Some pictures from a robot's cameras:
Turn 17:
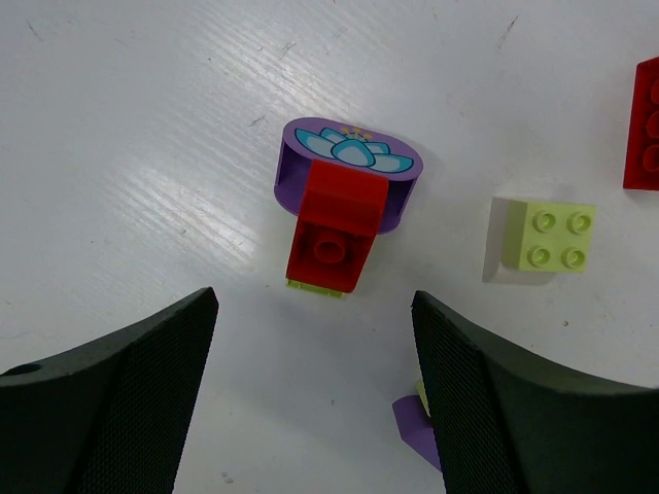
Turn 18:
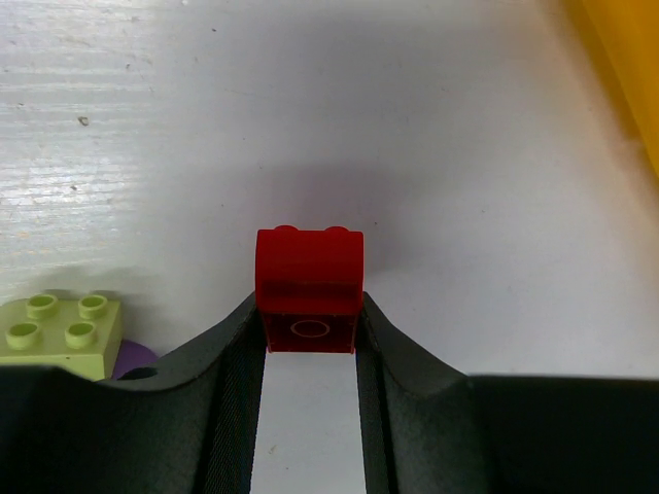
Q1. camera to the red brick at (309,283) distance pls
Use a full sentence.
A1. Along the camera's viewing axis, the red brick at (309,283) is 11.6 centimetres out.

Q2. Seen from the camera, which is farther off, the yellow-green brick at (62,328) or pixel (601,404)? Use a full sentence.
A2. Comparing how far the yellow-green brick at (62,328) and pixel (601,404) are from the camera, the farther is the yellow-green brick at (62,328).

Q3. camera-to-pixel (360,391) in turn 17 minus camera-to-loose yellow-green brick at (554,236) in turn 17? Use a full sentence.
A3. Pixel (360,391) in turn 17 is farther from the camera than the loose yellow-green brick at (554,236) in turn 17 by 5.6 centimetres.

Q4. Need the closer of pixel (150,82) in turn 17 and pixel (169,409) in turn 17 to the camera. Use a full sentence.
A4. Checking pixel (150,82) in turn 17 against pixel (169,409) in turn 17, the one with less depth is pixel (169,409) in turn 17.

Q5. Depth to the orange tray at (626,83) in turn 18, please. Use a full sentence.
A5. The distance between the camera and the orange tray at (626,83) in turn 18 comes out to 14.0 centimetres.

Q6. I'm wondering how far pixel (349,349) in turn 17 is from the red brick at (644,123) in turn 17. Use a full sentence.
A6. The estimated distance from pixel (349,349) in turn 17 to the red brick at (644,123) in turn 17 is 19.3 centimetres.

